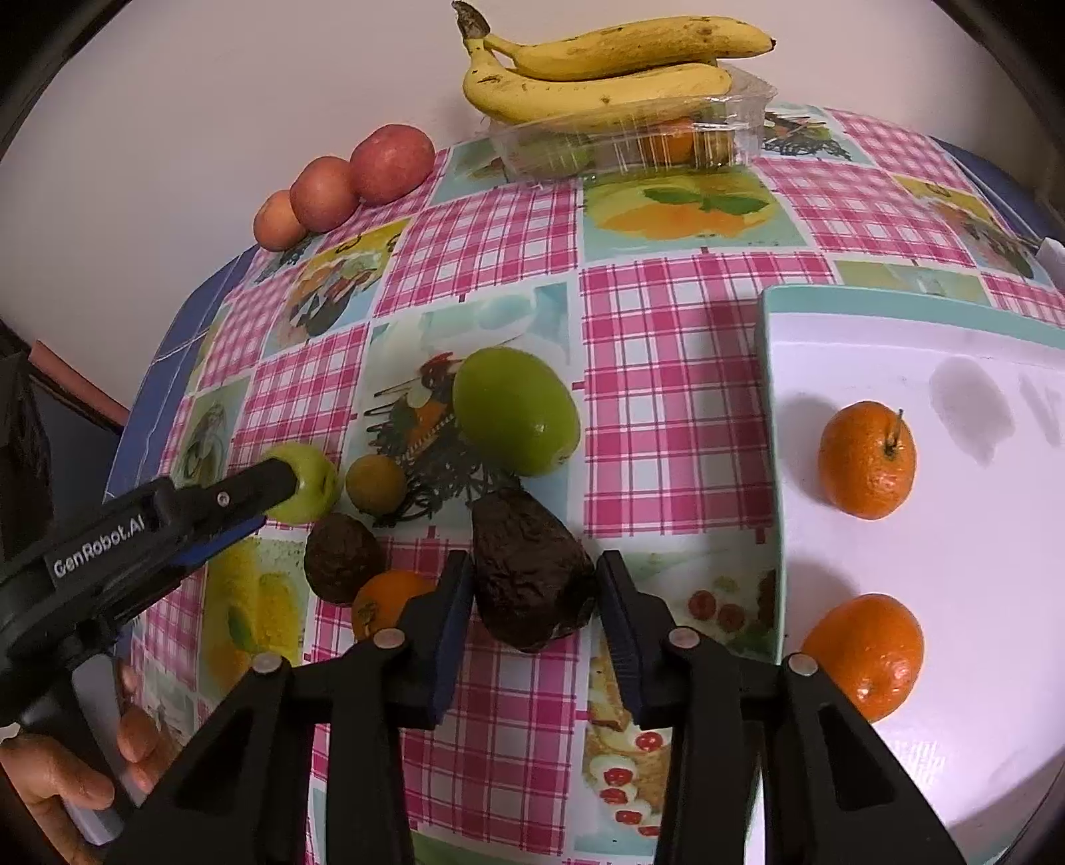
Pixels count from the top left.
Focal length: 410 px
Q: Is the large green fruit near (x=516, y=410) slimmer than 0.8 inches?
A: no
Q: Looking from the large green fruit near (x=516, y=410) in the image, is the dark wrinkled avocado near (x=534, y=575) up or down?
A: down
